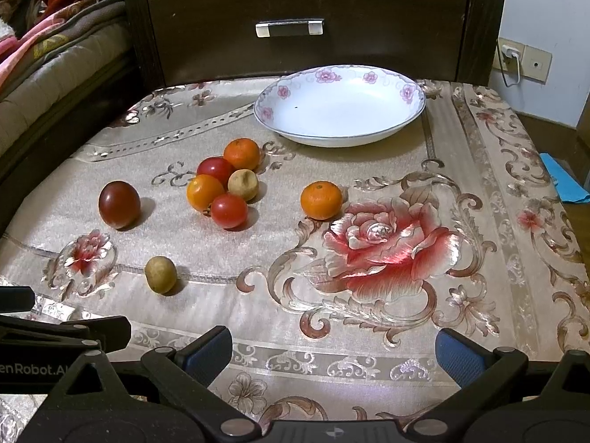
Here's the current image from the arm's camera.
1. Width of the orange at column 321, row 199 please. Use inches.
roughly 1.2 in
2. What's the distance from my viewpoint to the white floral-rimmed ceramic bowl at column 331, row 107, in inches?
Maybe 14.1 in.
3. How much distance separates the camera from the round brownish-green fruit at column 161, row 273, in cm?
It's 20.5 cm away.
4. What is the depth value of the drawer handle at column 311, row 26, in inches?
About 13.7 in.
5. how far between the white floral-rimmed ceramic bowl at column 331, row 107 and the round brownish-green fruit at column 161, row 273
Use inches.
I get 10.4 in.
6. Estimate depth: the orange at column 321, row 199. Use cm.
The camera is 24.1 cm from the orange at column 321, row 199.
